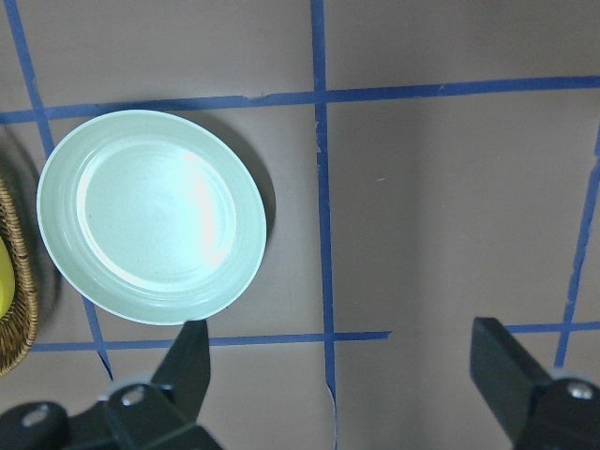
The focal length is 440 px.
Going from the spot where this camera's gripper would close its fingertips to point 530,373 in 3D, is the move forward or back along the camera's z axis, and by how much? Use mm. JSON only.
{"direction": "back", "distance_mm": 50}

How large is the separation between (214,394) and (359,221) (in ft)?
0.82

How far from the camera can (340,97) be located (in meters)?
0.36

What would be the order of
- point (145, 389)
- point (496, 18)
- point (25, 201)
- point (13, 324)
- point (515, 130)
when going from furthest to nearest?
point (13, 324) > point (25, 201) > point (515, 130) > point (496, 18) > point (145, 389)

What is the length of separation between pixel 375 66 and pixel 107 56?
0.22 metres

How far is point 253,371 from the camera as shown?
0.46 meters

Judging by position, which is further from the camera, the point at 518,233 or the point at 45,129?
the point at 518,233

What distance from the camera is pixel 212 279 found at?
411 millimetres

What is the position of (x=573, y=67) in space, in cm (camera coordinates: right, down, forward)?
(21.3, -12.6, 35.0)

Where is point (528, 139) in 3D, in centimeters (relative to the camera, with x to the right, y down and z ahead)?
(18.7, -7.2, 37.1)

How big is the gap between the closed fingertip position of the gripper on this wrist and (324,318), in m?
0.28

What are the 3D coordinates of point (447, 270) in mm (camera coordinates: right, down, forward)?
(133, 44, 417)

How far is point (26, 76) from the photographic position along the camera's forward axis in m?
0.36

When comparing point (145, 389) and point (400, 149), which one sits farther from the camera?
point (400, 149)

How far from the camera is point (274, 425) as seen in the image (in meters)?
0.49

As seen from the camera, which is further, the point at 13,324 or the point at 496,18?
the point at 13,324

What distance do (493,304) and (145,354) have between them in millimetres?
357

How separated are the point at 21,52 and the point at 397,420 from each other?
0.50 meters

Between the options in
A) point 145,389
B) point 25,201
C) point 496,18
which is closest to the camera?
point 145,389

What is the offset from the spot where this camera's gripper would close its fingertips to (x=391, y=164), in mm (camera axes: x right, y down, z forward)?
(61, -90, 221)

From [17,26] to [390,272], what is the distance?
377 millimetres

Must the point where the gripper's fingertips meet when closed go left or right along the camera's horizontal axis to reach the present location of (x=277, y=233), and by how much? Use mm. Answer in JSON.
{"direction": "left", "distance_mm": 39}

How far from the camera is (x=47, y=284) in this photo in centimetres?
42.8

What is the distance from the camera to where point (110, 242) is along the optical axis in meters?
0.40

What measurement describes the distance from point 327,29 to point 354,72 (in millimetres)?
39

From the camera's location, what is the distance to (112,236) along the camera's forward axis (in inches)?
15.80

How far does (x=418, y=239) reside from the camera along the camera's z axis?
1.330ft
